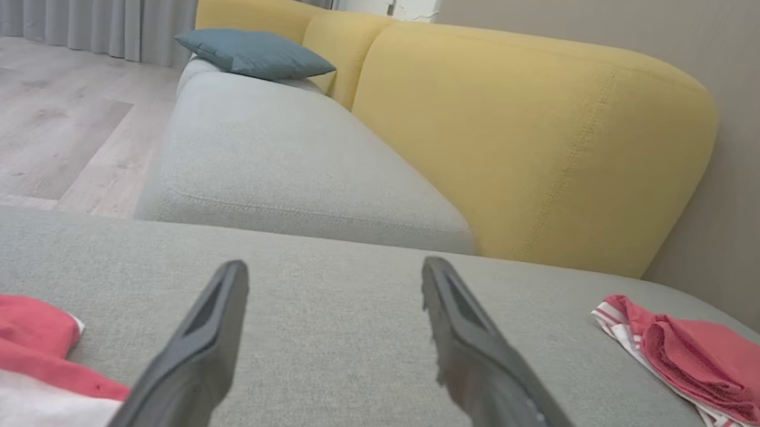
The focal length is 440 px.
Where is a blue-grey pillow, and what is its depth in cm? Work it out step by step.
Pixel: (257, 54)
Endpoints: (177, 40), (334, 66)
Size in pixels = √((334 − 177)² + (66 − 40)²) = 159 px
Real size ≈ 64.4 cm
Depth = focal length × real size ÷ size in pixels = 440 × 64.4 ÷ 159 = 178.2 cm
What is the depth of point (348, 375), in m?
0.30
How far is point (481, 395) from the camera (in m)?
0.07
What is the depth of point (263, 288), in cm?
37.6
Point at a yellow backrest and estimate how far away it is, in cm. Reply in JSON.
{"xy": [555, 130], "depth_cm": 70.2}
